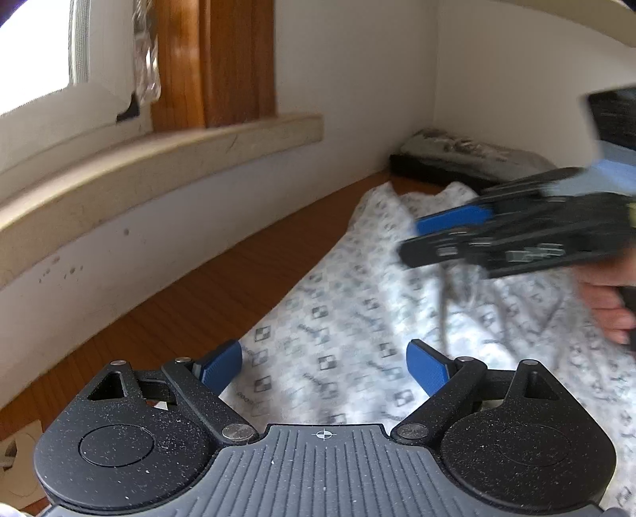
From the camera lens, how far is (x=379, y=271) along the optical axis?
211 mm

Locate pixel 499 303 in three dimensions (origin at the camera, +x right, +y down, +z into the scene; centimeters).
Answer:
(12.3, 2.3, 18.6)

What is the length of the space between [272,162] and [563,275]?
303mm

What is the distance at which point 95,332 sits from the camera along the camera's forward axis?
17.2cm

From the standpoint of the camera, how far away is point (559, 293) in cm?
19.6

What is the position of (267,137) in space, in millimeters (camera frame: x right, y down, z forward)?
(-46, -105, 216)

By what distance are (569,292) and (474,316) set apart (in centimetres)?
12.3

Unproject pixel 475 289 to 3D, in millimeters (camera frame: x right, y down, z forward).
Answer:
(108, 13, 197)

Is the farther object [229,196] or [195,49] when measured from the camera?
[229,196]

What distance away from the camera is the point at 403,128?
51.4cm

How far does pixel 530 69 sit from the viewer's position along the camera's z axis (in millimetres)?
452

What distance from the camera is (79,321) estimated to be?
0.16 metres

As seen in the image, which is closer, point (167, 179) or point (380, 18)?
point (167, 179)

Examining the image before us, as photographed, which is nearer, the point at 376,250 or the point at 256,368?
the point at 256,368

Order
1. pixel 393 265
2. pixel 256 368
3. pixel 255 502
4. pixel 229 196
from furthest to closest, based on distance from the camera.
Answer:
1. pixel 229 196
2. pixel 393 265
3. pixel 256 368
4. pixel 255 502

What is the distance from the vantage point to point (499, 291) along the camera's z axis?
0.20 metres

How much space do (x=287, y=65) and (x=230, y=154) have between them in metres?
0.13

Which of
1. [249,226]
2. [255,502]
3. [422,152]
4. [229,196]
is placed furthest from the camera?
[422,152]

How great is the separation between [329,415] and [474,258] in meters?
0.10

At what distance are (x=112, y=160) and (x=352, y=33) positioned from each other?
1.062 ft

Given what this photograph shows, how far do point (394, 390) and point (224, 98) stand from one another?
23.0 cm

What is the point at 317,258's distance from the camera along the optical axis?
0.26 m

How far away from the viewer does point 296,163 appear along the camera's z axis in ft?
1.01
